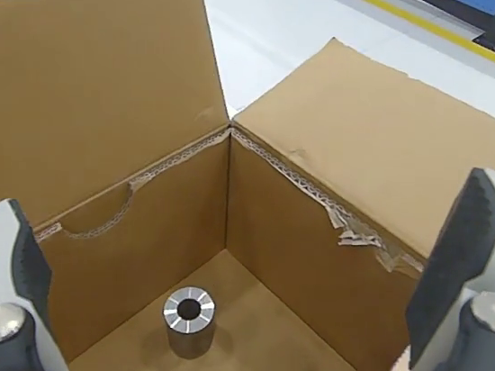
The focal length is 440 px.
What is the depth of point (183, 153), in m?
0.311
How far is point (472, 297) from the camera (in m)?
0.081
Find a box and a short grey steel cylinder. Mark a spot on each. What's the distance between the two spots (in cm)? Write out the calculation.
Box: pixel (304, 209), depth ≈ 31.2 cm
Short grey steel cylinder: pixel (188, 312), depth ≈ 35.2 cm
Gap across the image ≈ 12.4 cm
Depth gap = 35.2 − 31.2 = 4.0 cm
Distance = √(gap across the image² + depth gap²) = √(12.4² + 4.0²) = 13.0 cm
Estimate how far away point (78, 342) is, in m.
0.341
